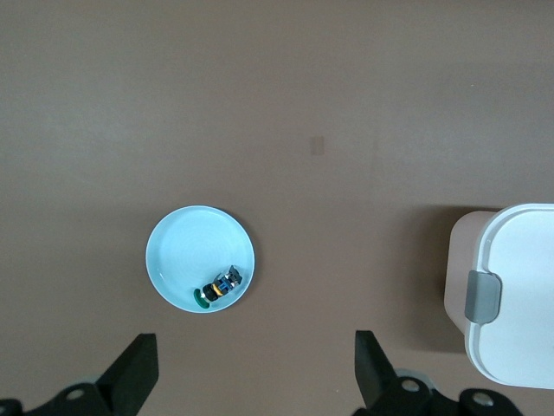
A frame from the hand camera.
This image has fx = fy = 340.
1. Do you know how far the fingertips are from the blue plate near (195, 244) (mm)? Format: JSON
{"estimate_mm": 431}
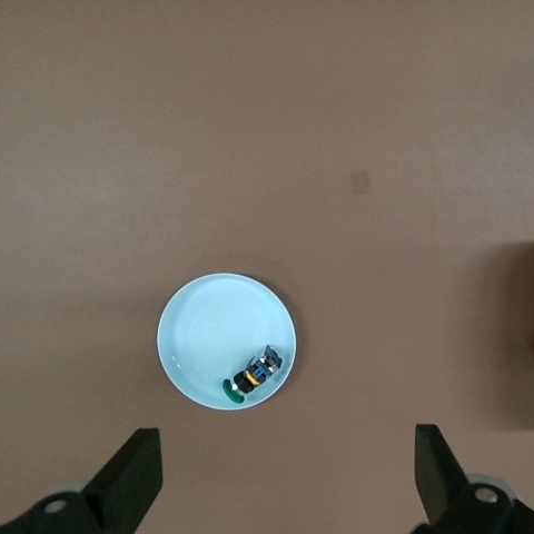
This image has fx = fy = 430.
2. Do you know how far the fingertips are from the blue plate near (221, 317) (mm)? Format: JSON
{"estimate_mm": 431}
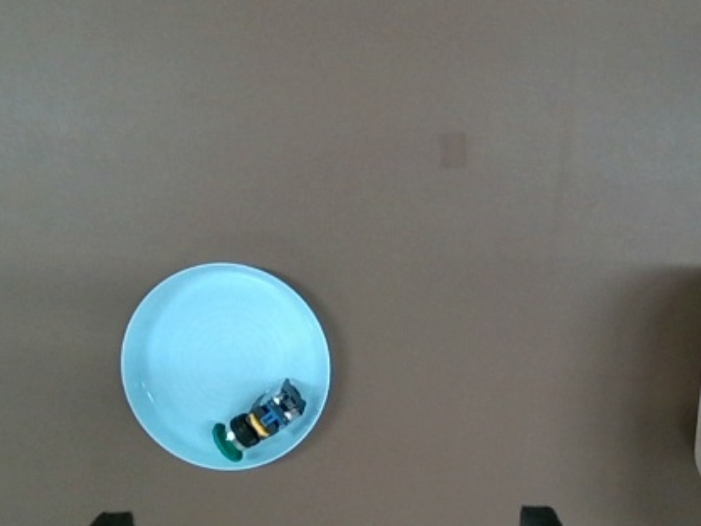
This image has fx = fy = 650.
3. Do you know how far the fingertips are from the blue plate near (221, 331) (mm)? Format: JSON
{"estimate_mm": 432}
